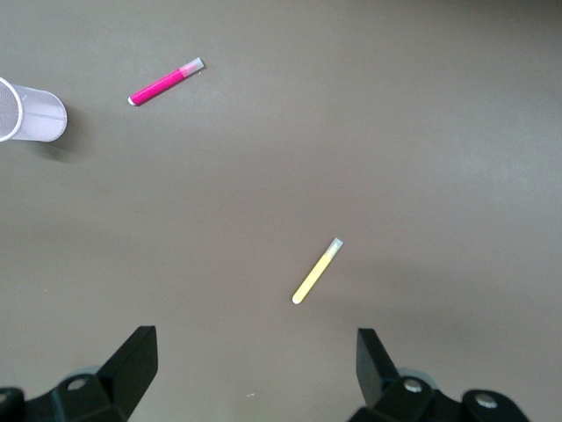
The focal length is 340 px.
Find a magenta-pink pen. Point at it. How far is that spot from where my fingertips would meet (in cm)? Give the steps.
Where the fingertips would meet: at (260, 336), depth ≈ 16.4 cm
Magenta-pink pen: at (196, 65), depth ≈ 53.5 cm
Ahead = object depth - fingertip depth = 53.5 - 16.4 = 37.1 cm
Right of the fingertips ≈ -12.7 cm
Down from the fingertips ≈ -29.2 cm
Distance = √(ahead² + right² + down²) = √(37.1² + (-12.7)² + (-29.2)²) = 48.9 cm
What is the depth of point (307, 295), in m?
0.588
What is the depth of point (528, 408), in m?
0.602
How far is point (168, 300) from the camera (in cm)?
59.9
